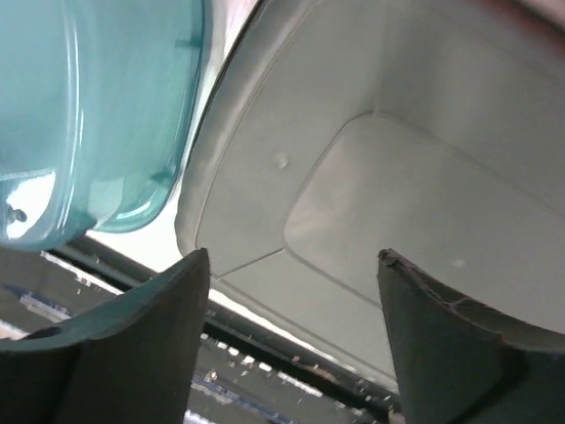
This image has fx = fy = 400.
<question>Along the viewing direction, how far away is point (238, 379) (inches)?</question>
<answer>15.6 inches.</answer>
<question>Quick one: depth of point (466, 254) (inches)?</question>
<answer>8.7 inches.</answer>
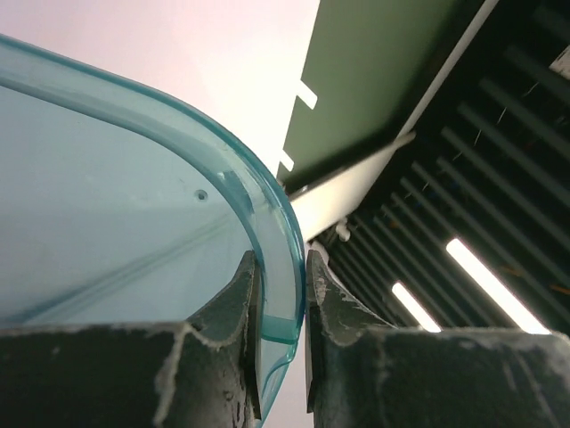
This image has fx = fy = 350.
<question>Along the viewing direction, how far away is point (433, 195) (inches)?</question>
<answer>79.6 inches.</answer>
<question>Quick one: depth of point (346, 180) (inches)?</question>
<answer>67.7 inches.</answer>
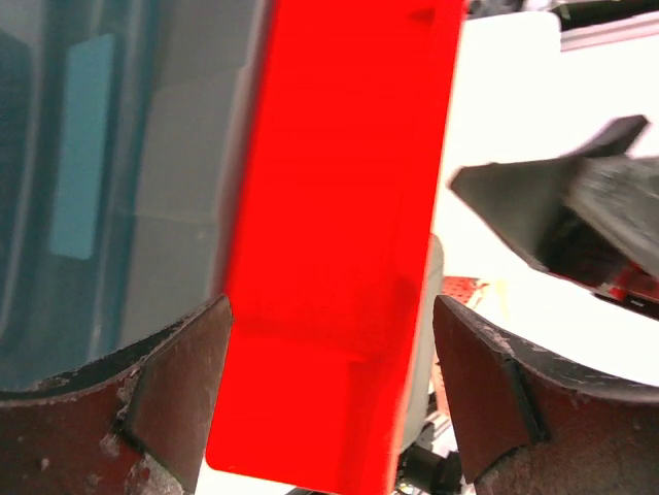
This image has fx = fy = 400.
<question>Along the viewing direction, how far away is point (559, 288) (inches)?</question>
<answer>32.0 inches.</answer>
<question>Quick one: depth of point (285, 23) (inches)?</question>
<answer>6.6 inches.</answer>
